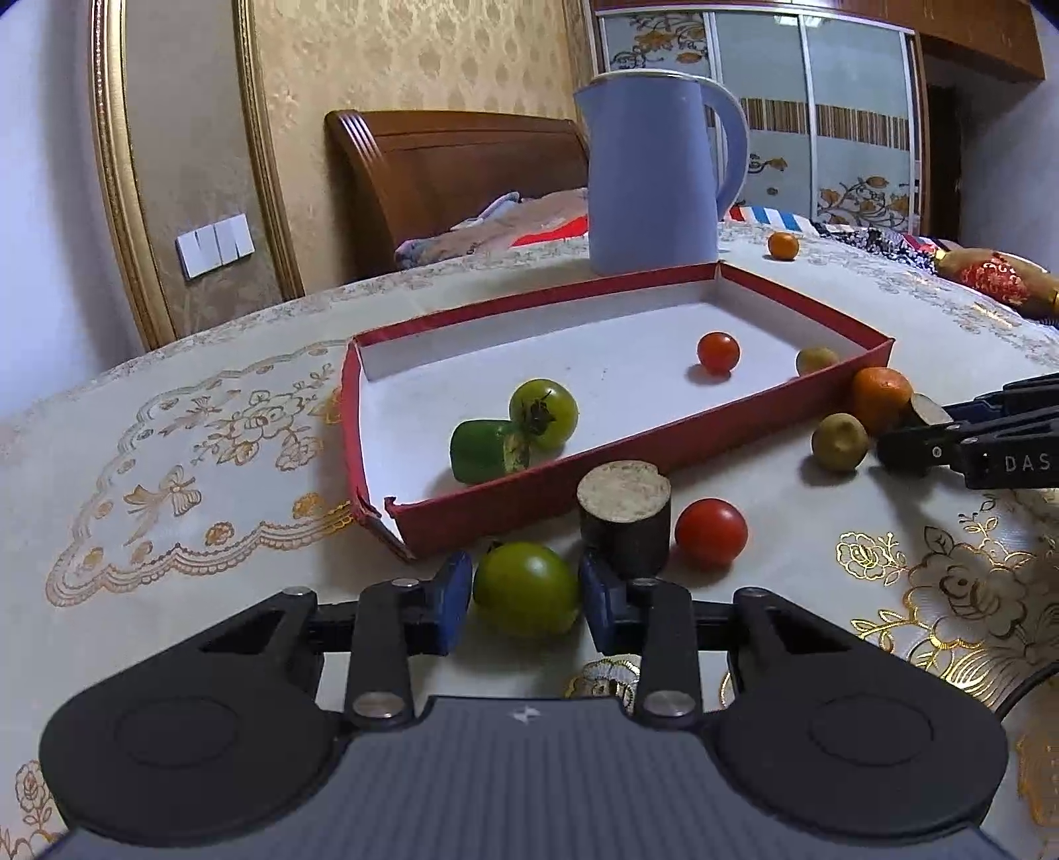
Q1. how wide is the green tomato near (546, 410), more than 0.01 m? Return a boolean.
A1. True

Q2. Between the small orange fruit near (880, 398) and the red cherry tomato near (711, 530), which is further from where the shot was taken?
A2. The small orange fruit, by depth.

Q3. Give me the direct distance from the small orange fruit near (880, 398) to the red tray near (619, 341).
A3. That's roughly 0.185 m.

